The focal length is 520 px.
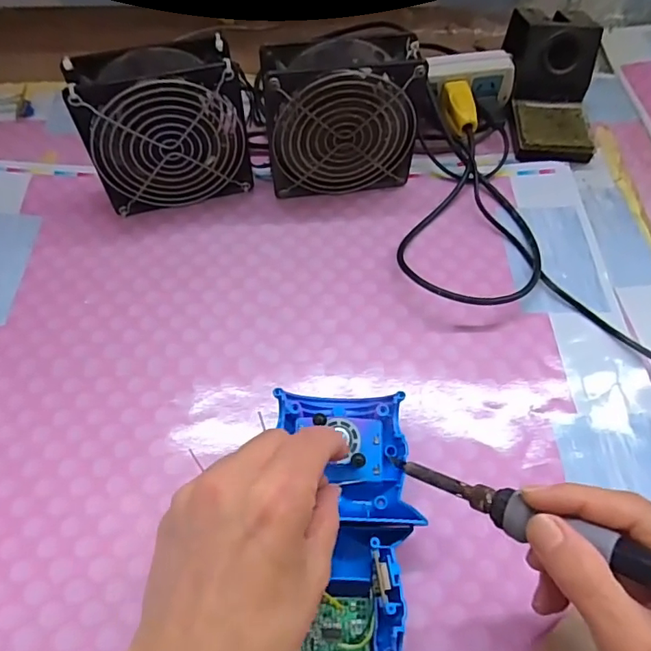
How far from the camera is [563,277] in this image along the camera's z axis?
418mm

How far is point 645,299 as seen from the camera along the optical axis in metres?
0.408

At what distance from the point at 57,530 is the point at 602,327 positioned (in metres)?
0.396

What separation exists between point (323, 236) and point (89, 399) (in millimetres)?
220

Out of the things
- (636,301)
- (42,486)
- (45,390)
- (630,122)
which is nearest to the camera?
(42,486)

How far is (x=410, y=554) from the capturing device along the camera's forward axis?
31.3 cm

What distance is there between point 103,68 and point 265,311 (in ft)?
0.685

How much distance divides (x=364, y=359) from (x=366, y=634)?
0.173 metres

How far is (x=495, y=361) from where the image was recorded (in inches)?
14.95

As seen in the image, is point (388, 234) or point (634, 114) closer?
point (388, 234)

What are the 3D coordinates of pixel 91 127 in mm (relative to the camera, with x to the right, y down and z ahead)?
(-167, -142, 375)

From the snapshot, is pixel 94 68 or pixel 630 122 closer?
pixel 94 68

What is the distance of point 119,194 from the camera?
0.434 metres

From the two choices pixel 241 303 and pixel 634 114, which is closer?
pixel 241 303

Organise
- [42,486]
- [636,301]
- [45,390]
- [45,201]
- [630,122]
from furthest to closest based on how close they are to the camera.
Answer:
[630,122]
[45,201]
[636,301]
[45,390]
[42,486]

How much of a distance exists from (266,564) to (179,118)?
0.323 m

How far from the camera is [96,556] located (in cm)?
30.7

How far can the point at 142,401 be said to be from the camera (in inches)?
14.21

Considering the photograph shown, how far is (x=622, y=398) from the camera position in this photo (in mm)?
362

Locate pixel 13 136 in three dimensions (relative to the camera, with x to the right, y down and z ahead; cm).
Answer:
(-30.0, -18.2, 50.3)

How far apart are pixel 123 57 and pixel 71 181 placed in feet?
0.468

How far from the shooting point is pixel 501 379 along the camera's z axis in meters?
0.372

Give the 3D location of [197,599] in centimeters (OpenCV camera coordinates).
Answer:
(-4.6, 10.0, 19.0)
